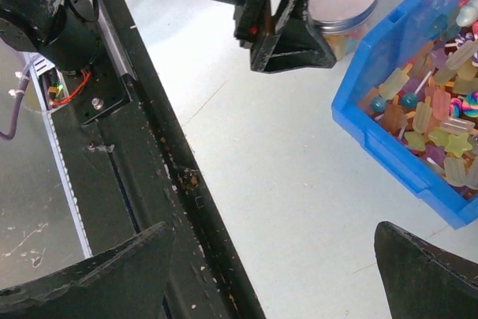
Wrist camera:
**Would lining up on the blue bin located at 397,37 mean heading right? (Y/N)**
Y

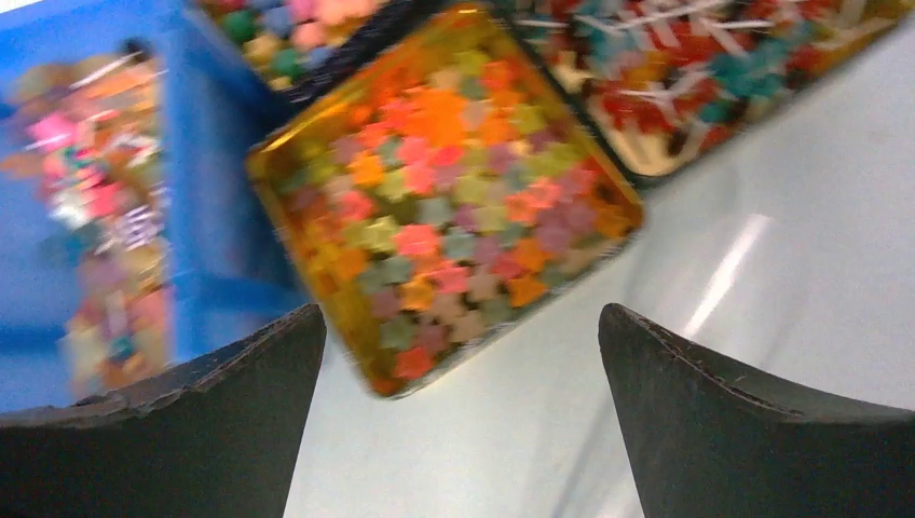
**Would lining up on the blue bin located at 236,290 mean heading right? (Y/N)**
N

